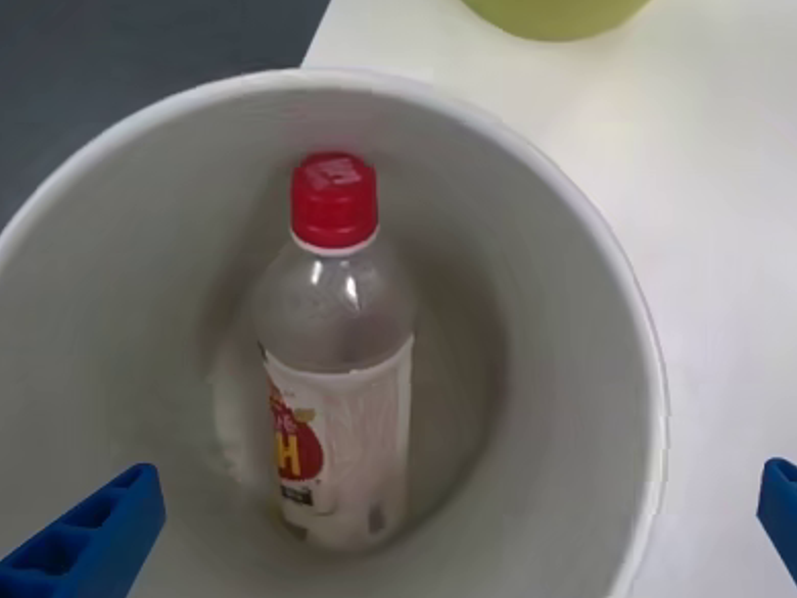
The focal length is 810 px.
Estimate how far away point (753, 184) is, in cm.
49.4
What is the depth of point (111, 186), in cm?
25.1
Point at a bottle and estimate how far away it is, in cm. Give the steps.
Pixel: (336, 327)
Edges: (262, 352), (411, 352)
Size in pixels = 411 - 262 = 149 px
Physical size: about 5.9 cm
Distance from the camera = focal length * physical size / size in pixels = 810 * 5.9 / 149 = 32.1 cm
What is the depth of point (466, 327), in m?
0.44
